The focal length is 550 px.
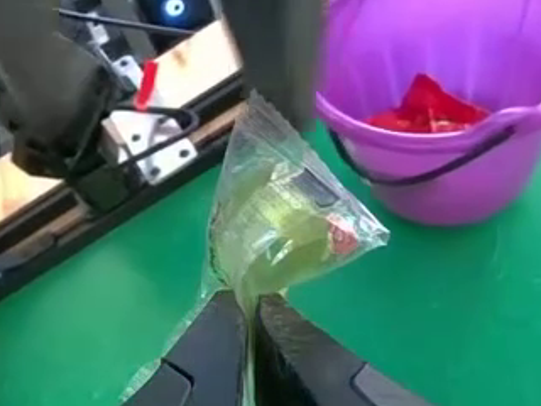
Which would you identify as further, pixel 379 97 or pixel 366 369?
pixel 379 97

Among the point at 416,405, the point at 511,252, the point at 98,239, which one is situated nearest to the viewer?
the point at 416,405

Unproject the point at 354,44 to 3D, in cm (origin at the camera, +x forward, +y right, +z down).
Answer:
(39.4, 5.6, -10.8)

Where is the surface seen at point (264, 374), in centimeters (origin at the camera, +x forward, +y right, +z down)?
(8.7, -0.1, 2.7)

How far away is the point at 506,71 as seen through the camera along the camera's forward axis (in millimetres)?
405

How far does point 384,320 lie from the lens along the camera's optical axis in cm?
37.8

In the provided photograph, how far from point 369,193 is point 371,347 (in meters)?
0.122

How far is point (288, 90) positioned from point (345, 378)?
0.199 feet

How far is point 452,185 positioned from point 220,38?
35.6cm

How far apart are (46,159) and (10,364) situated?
176 mm

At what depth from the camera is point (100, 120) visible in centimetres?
42.9

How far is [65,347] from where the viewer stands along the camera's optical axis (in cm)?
42.9

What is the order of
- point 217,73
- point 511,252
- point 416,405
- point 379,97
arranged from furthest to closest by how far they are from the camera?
point 217,73 → point 379,97 → point 511,252 → point 416,405

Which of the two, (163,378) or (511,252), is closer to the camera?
(163,378)

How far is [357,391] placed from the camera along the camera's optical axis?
0.067 metres

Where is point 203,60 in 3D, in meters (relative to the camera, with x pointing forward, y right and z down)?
(0.584, -0.072, -0.150)

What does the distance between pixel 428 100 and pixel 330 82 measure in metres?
0.073

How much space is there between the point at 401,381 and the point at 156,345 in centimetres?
17.8

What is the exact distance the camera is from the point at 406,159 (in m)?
0.302

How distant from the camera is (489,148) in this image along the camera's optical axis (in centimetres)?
27.9

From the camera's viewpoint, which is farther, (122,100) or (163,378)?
(122,100)

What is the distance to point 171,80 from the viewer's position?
0.580 m

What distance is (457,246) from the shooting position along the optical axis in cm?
39.6
